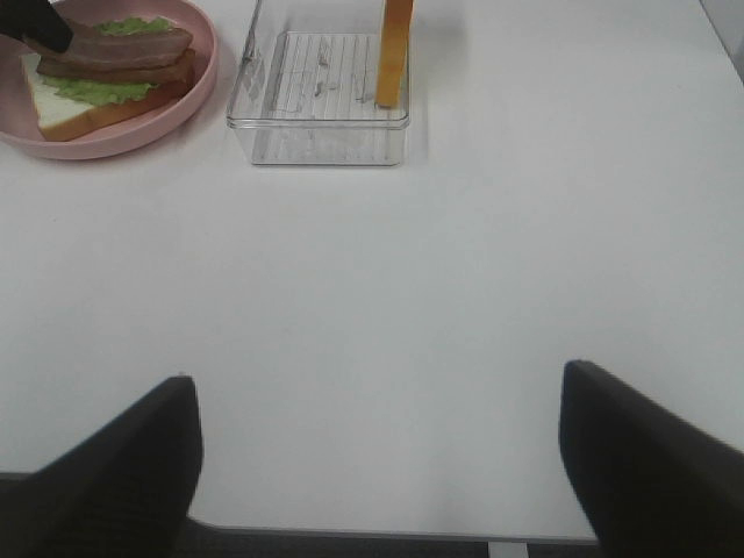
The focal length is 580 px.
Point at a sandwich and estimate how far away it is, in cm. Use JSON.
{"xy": [122, 69], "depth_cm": 46.1}
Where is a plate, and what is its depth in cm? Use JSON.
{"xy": [135, 133], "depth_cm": 44.0}
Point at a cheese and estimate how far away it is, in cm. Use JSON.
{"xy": [386, 78], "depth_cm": 45.6}
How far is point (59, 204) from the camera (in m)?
0.432
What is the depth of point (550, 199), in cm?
42.3
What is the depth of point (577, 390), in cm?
11.1
